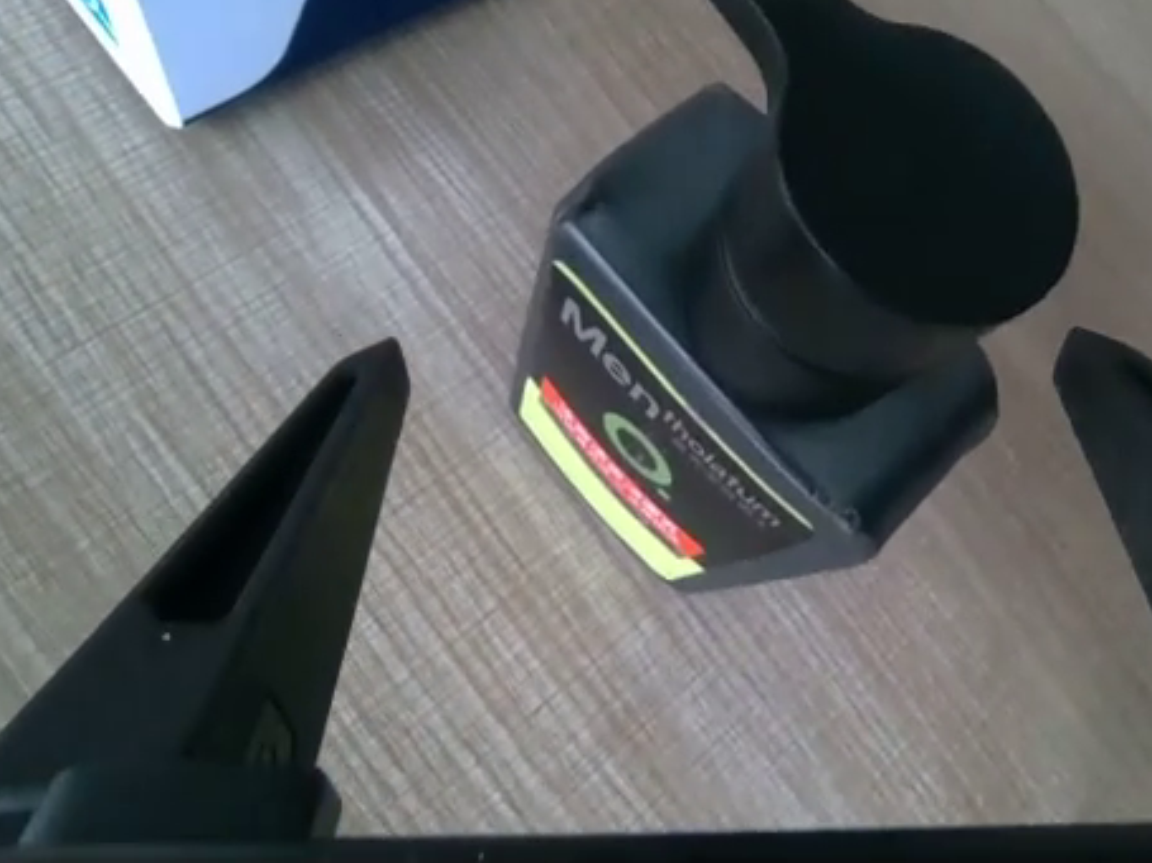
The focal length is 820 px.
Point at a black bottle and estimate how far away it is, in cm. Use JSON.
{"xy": [798, 251], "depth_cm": 7.8}
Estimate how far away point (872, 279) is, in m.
0.076
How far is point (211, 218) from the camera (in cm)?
19.9
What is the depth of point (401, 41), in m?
0.221
